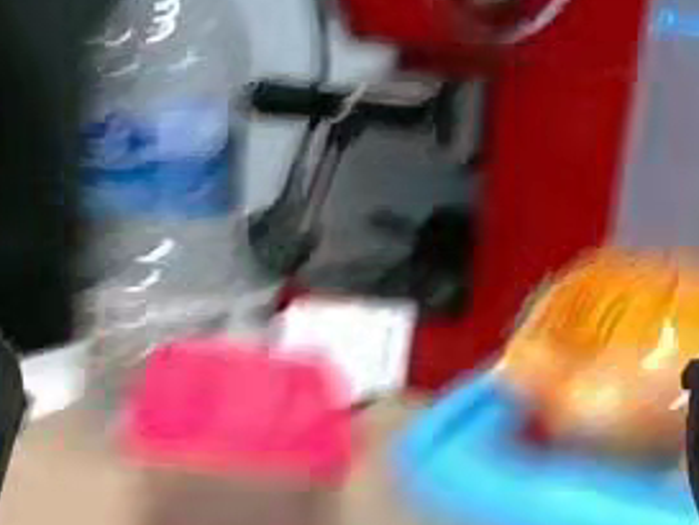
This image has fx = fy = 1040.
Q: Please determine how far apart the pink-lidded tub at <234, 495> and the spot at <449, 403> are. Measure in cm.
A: 5.7
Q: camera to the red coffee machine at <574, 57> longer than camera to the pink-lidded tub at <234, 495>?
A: Yes.
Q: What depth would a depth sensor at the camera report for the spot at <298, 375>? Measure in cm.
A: 30.4
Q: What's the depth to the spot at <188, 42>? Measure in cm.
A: 38.3
